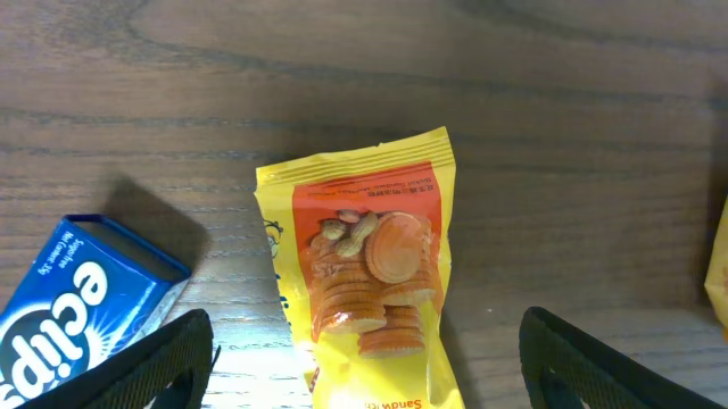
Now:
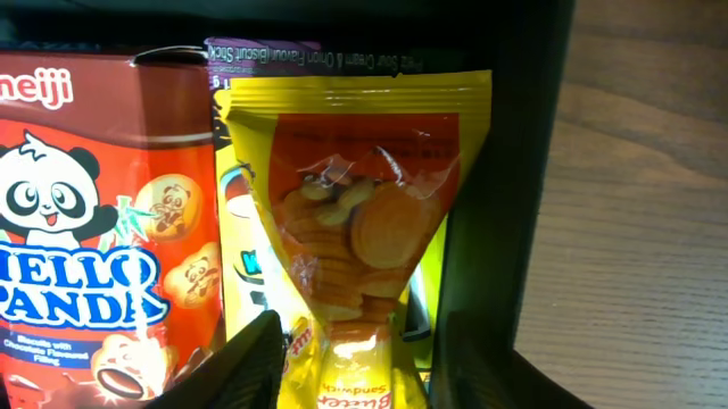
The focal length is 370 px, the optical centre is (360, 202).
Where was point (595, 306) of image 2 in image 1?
out of view
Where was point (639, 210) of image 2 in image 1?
out of view
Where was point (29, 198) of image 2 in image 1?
out of view
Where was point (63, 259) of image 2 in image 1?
out of view
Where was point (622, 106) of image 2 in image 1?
out of view
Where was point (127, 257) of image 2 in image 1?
out of view
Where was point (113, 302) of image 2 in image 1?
out of view
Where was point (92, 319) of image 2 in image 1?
out of view
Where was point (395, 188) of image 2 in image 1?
moved
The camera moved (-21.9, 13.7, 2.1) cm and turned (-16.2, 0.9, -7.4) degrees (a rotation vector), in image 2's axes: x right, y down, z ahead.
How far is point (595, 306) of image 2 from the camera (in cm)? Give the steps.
Same point in image 1: out of view, so can't triangulate
Estimated depth: about 16.8 cm
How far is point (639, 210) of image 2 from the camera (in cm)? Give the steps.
Same point in image 1: out of view, so can't triangulate
Estimated depth: about 15.6 cm
